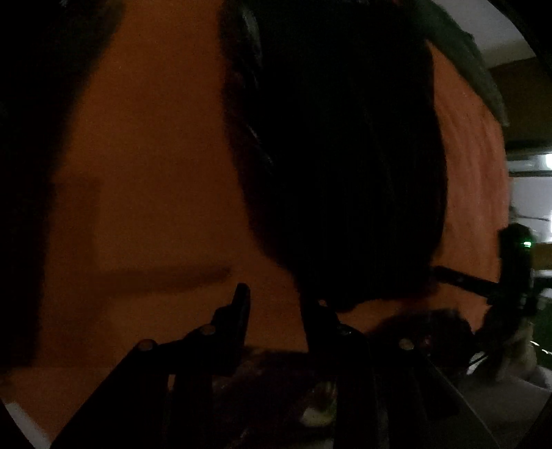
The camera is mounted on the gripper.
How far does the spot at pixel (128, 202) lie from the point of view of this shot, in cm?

The depth is 12.4 cm.

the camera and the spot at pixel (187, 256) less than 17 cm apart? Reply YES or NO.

YES

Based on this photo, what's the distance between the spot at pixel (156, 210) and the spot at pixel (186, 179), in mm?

roughly 30 mm

